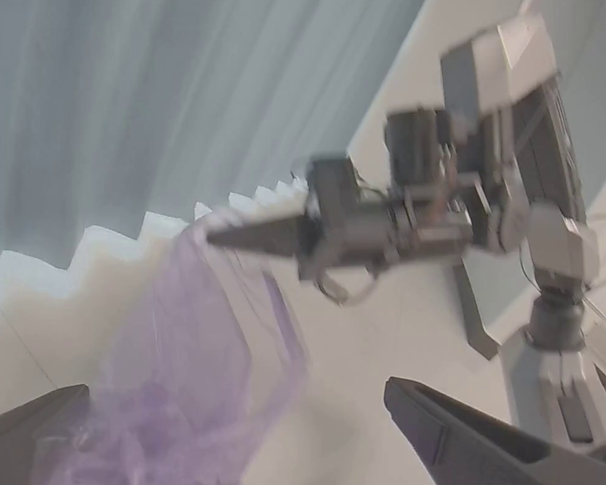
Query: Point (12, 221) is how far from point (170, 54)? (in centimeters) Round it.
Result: 42 cm
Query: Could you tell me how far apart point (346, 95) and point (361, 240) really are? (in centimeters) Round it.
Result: 141 cm
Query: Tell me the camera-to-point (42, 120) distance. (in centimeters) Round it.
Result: 34 cm
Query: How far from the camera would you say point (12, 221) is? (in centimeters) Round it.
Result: 40 cm
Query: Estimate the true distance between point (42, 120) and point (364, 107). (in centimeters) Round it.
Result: 178 cm
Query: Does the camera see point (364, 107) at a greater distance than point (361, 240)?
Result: yep
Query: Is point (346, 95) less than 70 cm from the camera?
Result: nope
